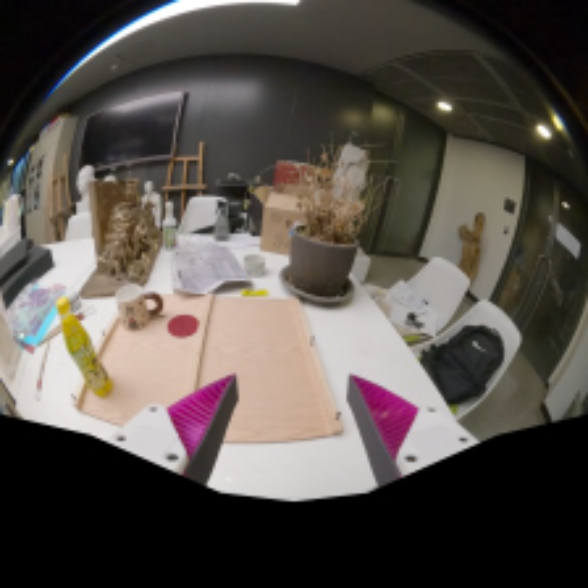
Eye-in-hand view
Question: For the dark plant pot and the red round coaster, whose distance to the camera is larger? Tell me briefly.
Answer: The dark plant pot sits farther back.

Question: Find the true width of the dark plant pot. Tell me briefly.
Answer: Probably around 17.8 cm.

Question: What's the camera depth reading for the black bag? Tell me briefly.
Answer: Estimated at 76.9 cm.

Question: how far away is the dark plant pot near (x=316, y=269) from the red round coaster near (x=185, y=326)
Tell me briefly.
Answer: About 42.4 cm, straight-line.

